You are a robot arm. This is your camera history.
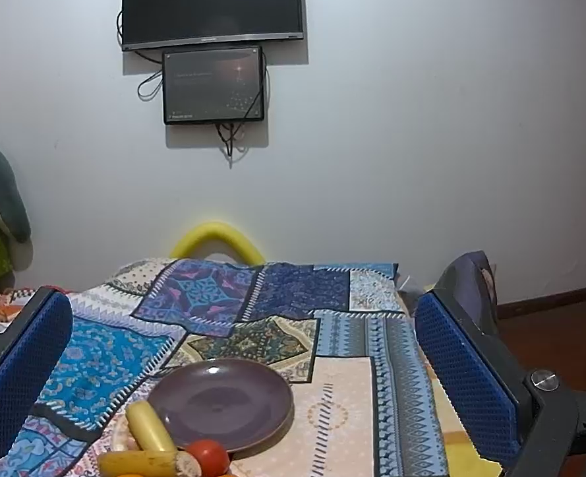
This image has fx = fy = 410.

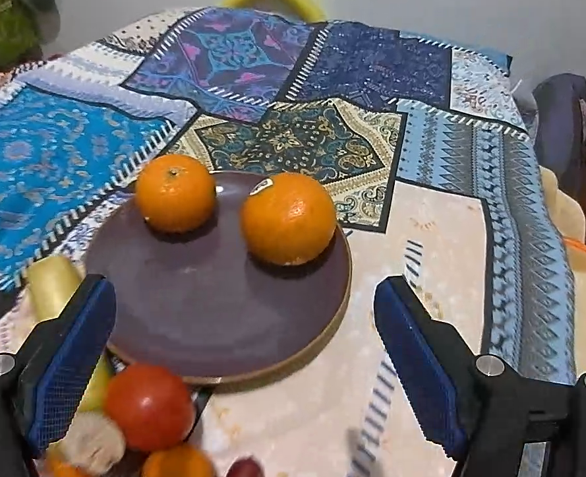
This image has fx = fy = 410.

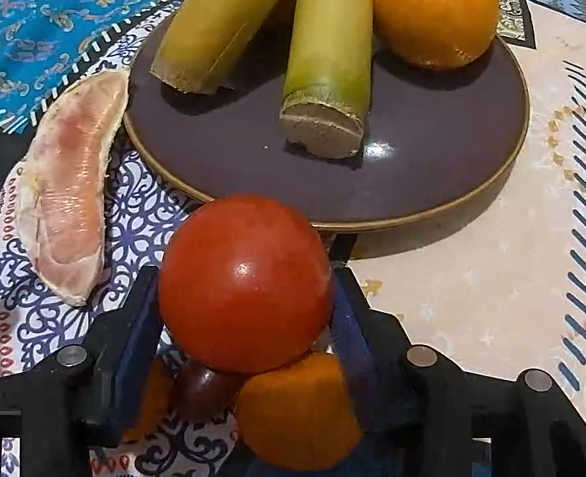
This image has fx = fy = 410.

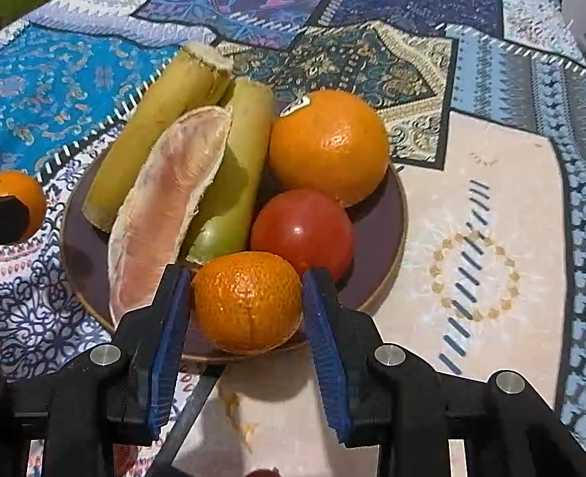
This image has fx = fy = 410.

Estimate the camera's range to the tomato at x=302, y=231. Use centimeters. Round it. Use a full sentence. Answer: From the viewpoint of this photo, the tomato at x=302, y=231 is 17 centimeters away.
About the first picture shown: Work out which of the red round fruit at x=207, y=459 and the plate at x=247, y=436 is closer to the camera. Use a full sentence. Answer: Looking at the red round fruit at x=207, y=459 and the plate at x=247, y=436, the camera sits closer to the red round fruit.
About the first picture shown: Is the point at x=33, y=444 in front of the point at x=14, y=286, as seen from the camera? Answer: Yes
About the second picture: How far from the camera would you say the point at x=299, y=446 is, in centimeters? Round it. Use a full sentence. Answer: From where the picture was taken, the point at x=299, y=446 is about 22 centimeters away.
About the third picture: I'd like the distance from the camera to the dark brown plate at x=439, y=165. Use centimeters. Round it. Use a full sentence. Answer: The depth of the dark brown plate at x=439, y=165 is 15 centimeters.
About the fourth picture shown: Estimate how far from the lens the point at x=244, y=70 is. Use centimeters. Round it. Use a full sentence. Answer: The photo places the point at x=244, y=70 at a depth of 34 centimeters.
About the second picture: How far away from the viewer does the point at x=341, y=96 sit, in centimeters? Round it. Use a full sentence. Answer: Relative to the camera, the point at x=341, y=96 sits at a depth of 46 centimeters.
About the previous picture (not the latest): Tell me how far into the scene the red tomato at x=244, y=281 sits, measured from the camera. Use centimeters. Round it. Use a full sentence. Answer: Looking through the camera, the red tomato at x=244, y=281 is about 9 centimeters away.
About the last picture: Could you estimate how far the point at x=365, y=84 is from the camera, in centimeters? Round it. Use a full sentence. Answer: From where the picture was taken, the point at x=365, y=84 is about 31 centimeters away.
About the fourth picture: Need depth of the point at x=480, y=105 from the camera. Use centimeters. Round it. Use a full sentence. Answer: The point at x=480, y=105 has a depth from the camera of 31 centimeters.
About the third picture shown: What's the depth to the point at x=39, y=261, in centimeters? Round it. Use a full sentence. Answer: Along the camera's viewing axis, the point at x=39, y=261 is 13 centimeters out.
